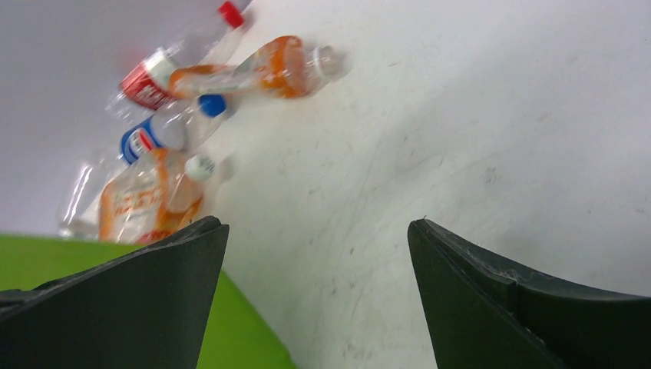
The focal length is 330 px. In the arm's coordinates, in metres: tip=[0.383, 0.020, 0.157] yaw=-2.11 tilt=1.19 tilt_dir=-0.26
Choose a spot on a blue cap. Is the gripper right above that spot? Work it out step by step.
Blue cap: pixel (211, 101)
Spot straight below the gripper: (420, 242)
Error right in the image ≈ -0.236 m
Error up in the image ≈ 0.175 m
Image right, in the arm's axes = (cos(yaw), sin(yaw)) = (cos(-2.11), sin(-2.11)) = (-0.513, -0.858)
Image up, in the arm's axes = (-sin(yaw), cos(yaw)) = (0.858, -0.513)
Move = error right * image right + error up * image up = -0.236 * (-0.513, -0.858) + 0.175 * (0.858, -0.513) = (0.271, 0.113) m
Goal = tip + move = (0.383, 0.020) + (0.271, 0.113) = (0.654, 0.133) m
Distance to move = sqrt(0.271^2 + 0.113^2) = 0.294 m
Lined up (within 0.02 m)? 0.294 >= 0.02, so no
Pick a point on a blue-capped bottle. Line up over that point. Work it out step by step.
Blue-capped bottle: pixel (166, 131)
Spot straight below the gripper: (420, 242)
Error right in the image ≈ -0.304 m
Error up in the image ≈ 0.148 m
Image right, in the arm's axes = (cos(yaw), sin(yaw)) = (cos(-2.11), sin(-2.11)) = (-0.513, -0.858)
Image up, in the arm's axes = (-sin(yaw), cos(yaw)) = (0.858, -0.513)
Move = error right * image right + error up * image up = -0.304 * (-0.513, -0.858) + 0.148 * (0.858, -0.513) = (0.283, 0.185) m
Goal = tip + move = (0.383, 0.020) + (0.283, 0.185) = (0.666, 0.205) m
Distance to move = sqrt(0.283^2 + 0.185^2) = 0.338 m
Already lined up (within 0.02 m)? 0.338 >= 0.02, so no
